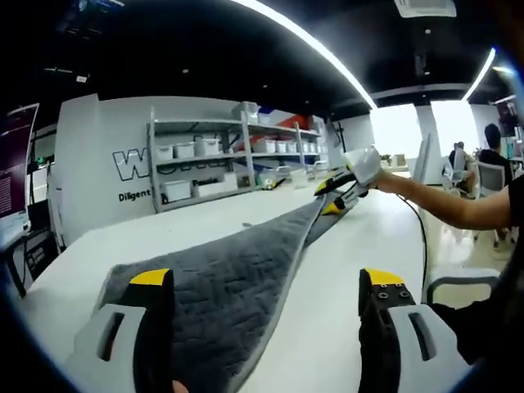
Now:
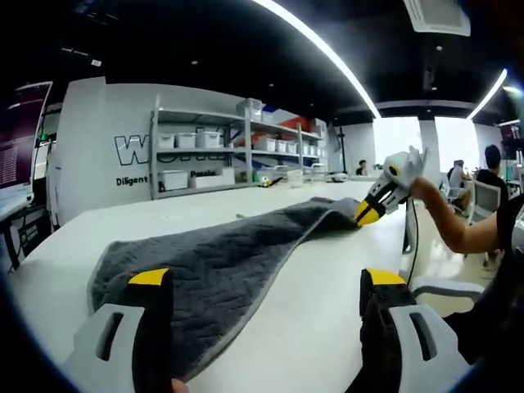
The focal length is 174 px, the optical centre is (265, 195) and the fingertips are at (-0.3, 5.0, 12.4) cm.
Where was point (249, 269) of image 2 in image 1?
[259, 283]
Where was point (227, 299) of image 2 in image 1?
[241, 319]
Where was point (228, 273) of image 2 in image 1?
[239, 289]
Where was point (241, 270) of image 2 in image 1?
[252, 285]
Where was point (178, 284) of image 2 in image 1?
[186, 309]
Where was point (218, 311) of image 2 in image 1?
[235, 334]
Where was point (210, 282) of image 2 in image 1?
[221, 302]
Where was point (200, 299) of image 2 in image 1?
[212, 322]
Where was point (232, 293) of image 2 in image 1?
[245, 312]
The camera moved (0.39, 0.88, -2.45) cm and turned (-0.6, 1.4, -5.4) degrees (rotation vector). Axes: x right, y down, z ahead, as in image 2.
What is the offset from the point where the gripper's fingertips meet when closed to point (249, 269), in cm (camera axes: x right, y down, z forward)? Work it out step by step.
Same point in image 1: (259, 283)
Lens distortion: too large to triangulate
Depth ~ 19.5 cm
Right of the camera ~ -1.9 cm
Down from the camera ~ 8.9 cm
From the fingertips = (right, down, depth) - fingertips = (-1.9, 8.9, 19.5) - (-0.3, 5.0, 12.4) = (-1.6, 3.9, 7.1) cm
Between the fingers? no
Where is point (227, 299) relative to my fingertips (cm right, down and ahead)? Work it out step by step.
Same point in image 1: (241, 319)
Lens distortion: too large to triangulate
Depth ~ 14.2 cm
Right of the camera ~ -3.6 cm
Down from the camera ~ 9.9 cm
From the fingertips = (right, down, depth) - fingertips = (-3.6, 9.9, 14.2) - (-0.3, 5.0, 12.4) = (-3.3, 4.9, 1.8) cm
Between the fingers? no
